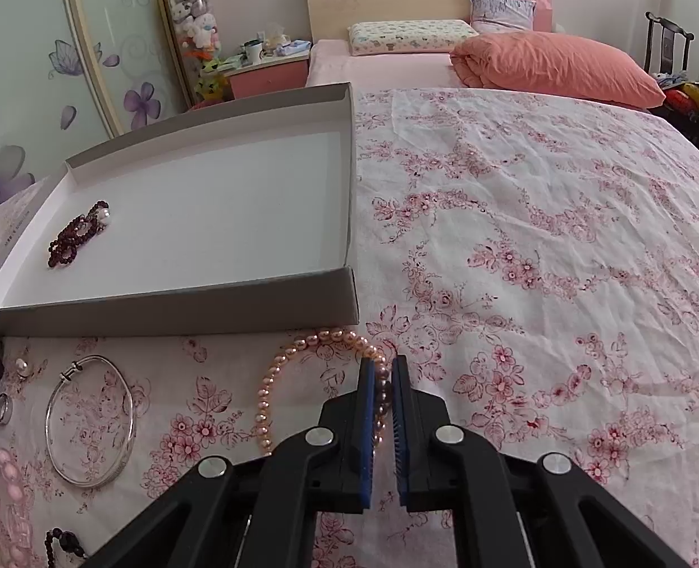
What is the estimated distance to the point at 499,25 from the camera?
4.678 feet

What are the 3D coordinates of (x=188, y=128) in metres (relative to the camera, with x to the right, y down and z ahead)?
(-0.152, -0.141, 0.273)

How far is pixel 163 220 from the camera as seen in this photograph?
21.5 centimetres

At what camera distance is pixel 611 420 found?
101 mm

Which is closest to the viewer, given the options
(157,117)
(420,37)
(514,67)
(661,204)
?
(661,204)

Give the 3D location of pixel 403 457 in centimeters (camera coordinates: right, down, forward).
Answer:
(1.2, 3.9, 7.1)

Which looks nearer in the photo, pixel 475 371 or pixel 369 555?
pixel 369 555

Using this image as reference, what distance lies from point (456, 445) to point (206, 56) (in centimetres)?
224.5

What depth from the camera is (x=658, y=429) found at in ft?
0.300

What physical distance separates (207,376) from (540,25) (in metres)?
2.439

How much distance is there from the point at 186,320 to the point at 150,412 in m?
0.046

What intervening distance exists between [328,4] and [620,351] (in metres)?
2.152

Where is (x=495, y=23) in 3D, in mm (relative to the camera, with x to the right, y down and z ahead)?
(788, -1495, 1432)

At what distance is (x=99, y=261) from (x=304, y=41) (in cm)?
199.8

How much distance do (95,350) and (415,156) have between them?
9.37 inches

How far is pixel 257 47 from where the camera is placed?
157.4 cm

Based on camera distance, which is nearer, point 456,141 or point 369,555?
point 369,555

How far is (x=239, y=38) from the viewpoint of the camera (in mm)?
1674

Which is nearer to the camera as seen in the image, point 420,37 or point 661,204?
point 661,204

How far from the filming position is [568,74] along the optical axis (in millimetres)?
756

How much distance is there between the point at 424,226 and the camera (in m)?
0.181

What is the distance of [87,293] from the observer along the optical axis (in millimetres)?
181

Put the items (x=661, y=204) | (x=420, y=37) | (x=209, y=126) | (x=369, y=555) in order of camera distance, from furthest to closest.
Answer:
(x=420, y=37), (x=209, y=126), (x=661, y=204), (x=369, y=555)
